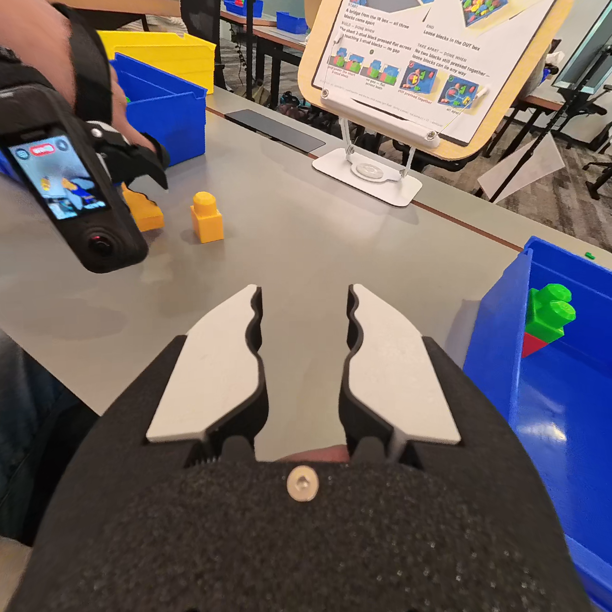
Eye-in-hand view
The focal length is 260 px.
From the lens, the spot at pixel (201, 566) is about 4.0 centimeters away.
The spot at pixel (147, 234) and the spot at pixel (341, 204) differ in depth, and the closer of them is the spot at pixel (147, 234).
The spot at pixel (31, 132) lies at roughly 15.5 centimeters from the camera.
